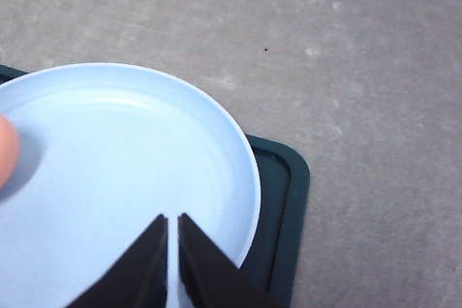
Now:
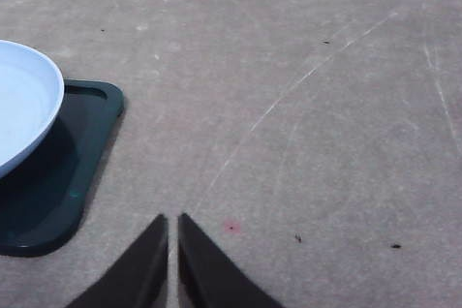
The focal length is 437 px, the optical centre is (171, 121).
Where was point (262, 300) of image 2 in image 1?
on the gripper
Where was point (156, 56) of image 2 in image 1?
[335, 102]
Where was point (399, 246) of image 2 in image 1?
out of view
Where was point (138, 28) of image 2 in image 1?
[309, 52]
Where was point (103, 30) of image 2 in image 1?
[266, 50]
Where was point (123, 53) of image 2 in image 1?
[295, 92]
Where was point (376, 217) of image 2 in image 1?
out of view
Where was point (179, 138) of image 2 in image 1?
[380, 247]
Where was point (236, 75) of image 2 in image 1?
[440, 150]
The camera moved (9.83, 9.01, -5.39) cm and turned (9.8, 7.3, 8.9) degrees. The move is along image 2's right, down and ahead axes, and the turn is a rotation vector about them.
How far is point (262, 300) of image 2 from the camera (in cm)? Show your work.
In image 1: it moves with the camera, so can't triangulate
Depth by eye: about 7.8 cm
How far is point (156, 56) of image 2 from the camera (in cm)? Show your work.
In image 1: (335, 102)
Lens distortion: small
Corrected for the turn = (335, 102) rotated by (-9.8, -7.3, -8.9) degrees = (276, 156)
Disparity in x = 276 - 156 = 120 px
Pixels from centre = 276 - 171 = 105 px
Depth = (focal length * move right - pixels from centre * move ahead) / disparity = (437 * 9.83 - 105 * (-5.39)) / 120 = (4295.71 - (-565.95)) / 120 = 4861.66 / 120 = 40.5 cm
